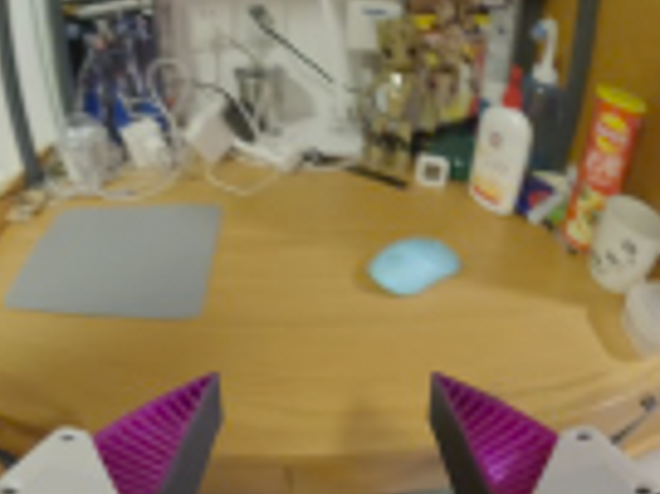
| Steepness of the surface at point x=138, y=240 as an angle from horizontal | 0 degrees |
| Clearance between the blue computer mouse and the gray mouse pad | 17.4 centimetres |
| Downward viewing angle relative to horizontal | 39 degrees |
